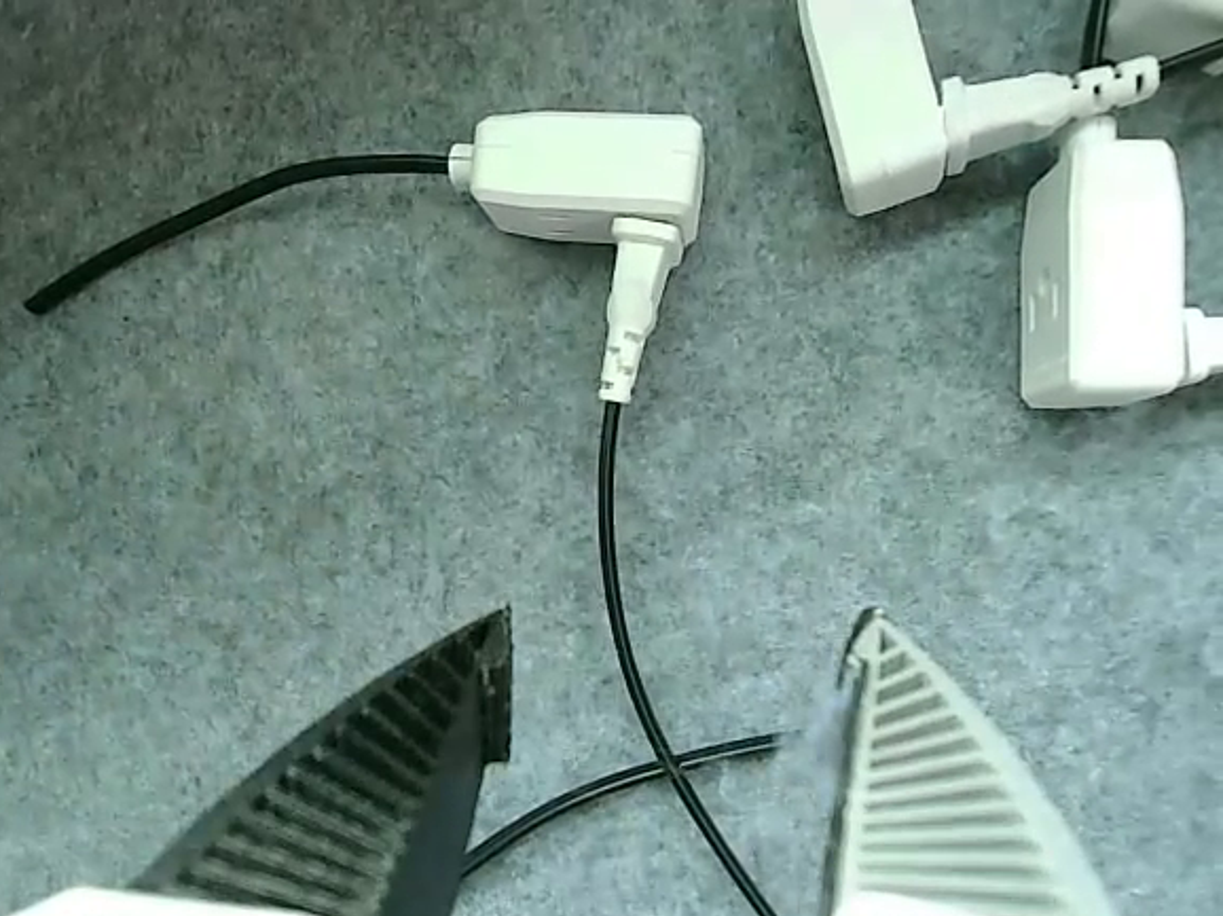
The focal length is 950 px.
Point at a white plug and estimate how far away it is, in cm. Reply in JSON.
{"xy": [635, 320], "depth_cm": 20.7}
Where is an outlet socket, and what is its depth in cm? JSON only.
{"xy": [576, 174], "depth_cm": 20.1}
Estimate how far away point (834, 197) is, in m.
0.218
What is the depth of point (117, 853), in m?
0.262
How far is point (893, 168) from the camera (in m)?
0.190
